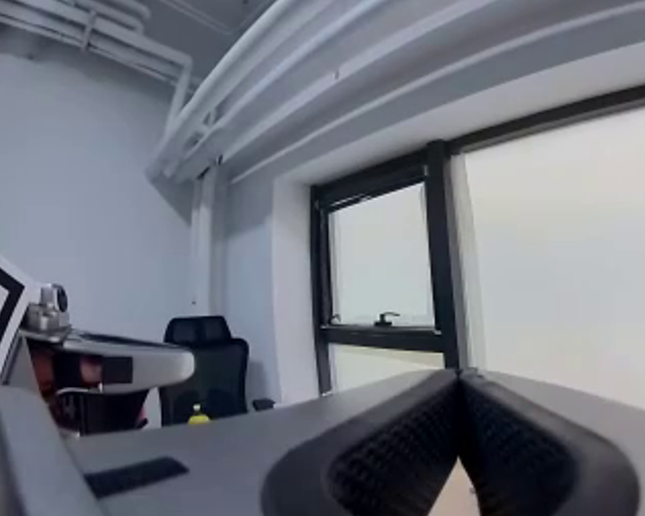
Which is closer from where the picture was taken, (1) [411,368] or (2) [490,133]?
(2) [490,133]

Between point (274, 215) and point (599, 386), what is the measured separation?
5.713ft

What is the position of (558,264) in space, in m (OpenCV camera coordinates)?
(0.831, 0.043, 0.895)

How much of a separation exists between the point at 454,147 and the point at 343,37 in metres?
0.645

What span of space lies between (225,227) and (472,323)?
1830mm

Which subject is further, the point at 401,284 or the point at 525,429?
the point at 401,284

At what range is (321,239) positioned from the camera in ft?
6.227

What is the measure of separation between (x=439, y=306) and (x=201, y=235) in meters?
1.661

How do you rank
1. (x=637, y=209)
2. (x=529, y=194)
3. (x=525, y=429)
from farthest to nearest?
(x=529, y=194) → (x=637, y=209) → (x=525, y=429)

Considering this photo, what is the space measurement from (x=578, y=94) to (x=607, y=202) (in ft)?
1.363

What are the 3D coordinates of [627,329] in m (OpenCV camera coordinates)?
(0.975, 0.288, 0.688)

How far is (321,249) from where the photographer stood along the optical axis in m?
1.893

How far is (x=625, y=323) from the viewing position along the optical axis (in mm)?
694

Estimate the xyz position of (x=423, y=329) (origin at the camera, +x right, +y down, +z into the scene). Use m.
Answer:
(0.423, 0.324, 1.313)

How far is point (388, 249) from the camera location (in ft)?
5.055

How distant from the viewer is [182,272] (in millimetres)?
2430

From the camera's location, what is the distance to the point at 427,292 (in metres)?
1.357

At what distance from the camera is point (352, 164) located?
5.089ft

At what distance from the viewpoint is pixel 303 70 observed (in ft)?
3.710

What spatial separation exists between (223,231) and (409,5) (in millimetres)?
1955

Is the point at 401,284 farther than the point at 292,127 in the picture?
No

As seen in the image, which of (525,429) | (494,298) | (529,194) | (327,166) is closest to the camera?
(525,429)

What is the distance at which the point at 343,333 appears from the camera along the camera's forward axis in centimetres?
173.8
